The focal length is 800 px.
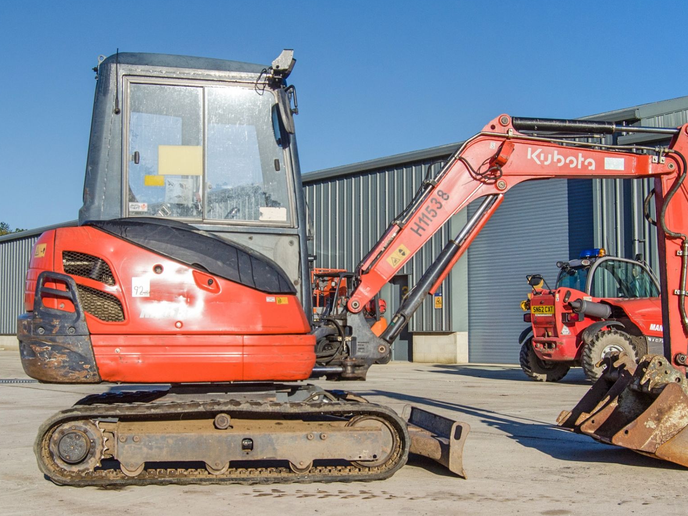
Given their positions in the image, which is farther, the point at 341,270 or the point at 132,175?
the point at 341,270

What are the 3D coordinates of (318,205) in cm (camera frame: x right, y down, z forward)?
(-93, -187, 2877)

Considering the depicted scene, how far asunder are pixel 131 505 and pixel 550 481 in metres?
2.98

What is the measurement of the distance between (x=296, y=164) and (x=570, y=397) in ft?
25.8

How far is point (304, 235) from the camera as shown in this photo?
5.99 meters

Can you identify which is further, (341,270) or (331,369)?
(341,270)

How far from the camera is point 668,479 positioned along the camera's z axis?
5.96 metres

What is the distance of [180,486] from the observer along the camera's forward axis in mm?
5751

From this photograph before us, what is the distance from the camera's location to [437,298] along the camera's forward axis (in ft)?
81.2

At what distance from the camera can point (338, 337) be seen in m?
6.60

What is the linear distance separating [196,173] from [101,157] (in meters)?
0.68

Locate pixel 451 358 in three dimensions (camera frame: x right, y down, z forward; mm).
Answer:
(3254, 3063, 24238)

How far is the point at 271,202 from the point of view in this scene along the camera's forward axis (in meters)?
5.94

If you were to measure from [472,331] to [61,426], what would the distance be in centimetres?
1985

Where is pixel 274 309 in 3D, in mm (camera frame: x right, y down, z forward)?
(-492, 360, 5646)

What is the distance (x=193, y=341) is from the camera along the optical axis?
5484mm

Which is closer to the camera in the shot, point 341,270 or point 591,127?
point 591,127

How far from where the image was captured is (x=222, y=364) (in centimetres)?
552

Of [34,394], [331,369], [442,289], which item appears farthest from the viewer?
[442,289]

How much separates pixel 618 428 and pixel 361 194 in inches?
818

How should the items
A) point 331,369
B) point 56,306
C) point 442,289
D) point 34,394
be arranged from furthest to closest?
point 442,289 > point 34,394 > point 331,369 > point 56,306

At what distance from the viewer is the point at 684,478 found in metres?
6.02

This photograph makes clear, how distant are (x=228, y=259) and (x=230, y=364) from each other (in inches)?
28.6
